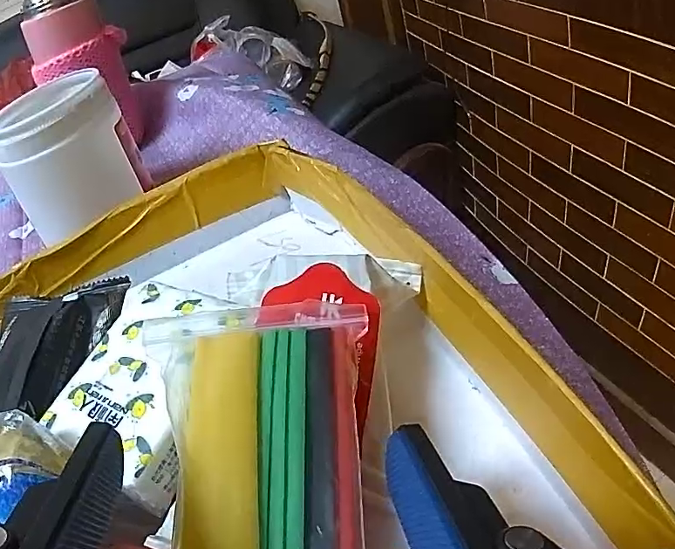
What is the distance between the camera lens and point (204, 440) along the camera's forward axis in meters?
0.13

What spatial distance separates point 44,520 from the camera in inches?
2.81

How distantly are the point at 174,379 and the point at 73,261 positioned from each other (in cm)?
15.0

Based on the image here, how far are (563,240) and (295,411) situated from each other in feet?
2.94

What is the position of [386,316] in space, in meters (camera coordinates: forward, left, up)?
(0.191, -0.018, -0.015)

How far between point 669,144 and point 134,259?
26.71 inches

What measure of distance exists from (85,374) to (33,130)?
0.539 feet

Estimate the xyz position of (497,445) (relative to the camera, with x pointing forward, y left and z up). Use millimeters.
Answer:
(167, -55, -56)

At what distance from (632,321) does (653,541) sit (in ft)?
2.72

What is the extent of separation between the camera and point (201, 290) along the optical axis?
0.26 meters

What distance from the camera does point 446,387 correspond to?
0.19 m

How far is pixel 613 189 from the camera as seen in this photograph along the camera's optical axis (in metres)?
0.75

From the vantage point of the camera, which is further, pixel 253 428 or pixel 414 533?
pixel 253 428

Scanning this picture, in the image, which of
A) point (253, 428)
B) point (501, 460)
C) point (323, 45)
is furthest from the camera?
point (323, 45)

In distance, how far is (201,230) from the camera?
279 mm

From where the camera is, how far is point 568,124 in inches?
30.63

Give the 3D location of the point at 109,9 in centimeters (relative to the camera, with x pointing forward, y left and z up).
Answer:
(122.2, 58.5, 72.6)

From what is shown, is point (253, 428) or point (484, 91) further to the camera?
point (484, 91)

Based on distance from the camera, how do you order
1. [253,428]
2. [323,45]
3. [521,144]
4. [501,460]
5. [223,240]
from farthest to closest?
[323,45] → [521,144] → [223,240] → [501,460] → [253,428]

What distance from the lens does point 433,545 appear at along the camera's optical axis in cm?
8.5

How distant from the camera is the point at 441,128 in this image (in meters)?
1.11

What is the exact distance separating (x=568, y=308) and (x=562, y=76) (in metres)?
0.45

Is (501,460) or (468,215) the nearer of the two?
(501,460)
